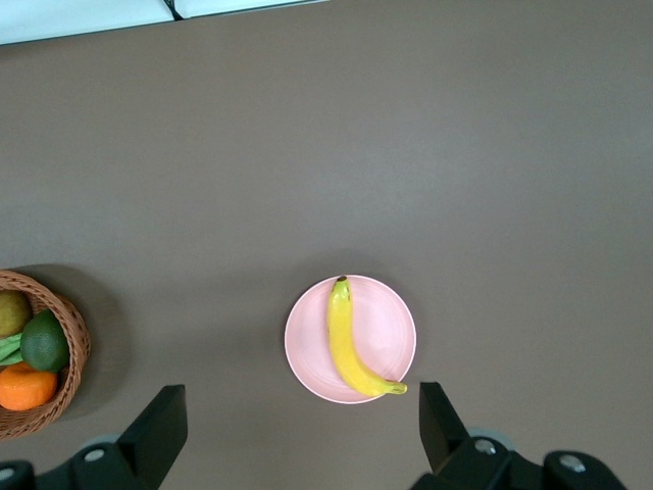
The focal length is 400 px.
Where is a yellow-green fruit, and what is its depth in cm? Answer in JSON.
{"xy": [14, 305], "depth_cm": 56.4}
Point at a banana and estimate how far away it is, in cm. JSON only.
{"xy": [357, 375], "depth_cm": 58.8}
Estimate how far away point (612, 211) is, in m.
0.596
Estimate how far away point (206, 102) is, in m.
0.591
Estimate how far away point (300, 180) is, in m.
0.598
